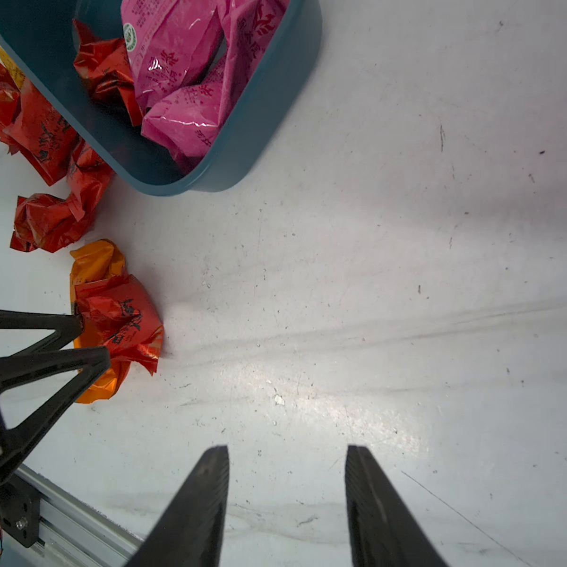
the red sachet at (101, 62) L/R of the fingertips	left
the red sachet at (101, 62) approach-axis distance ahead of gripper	8 in
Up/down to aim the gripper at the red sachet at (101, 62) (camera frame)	up
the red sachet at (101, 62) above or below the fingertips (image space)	above
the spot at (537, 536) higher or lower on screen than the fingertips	lower
